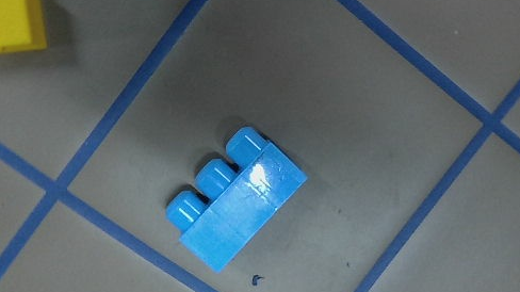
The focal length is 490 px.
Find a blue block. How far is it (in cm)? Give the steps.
Pixel: (221, 221)
Opposite edges: (186, 246), (278, 149)
Apparent size = √((278 − 186)² + (246 − 149)²) = 134 px
Actual size ≈ 9.4 cm
Distance from the camera = focal length × actual size / apparent size = 490 × 9.4 / 134 = 34.4 cm
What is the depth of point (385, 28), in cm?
37.4
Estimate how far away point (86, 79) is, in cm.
35.7
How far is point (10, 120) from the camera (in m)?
0.35
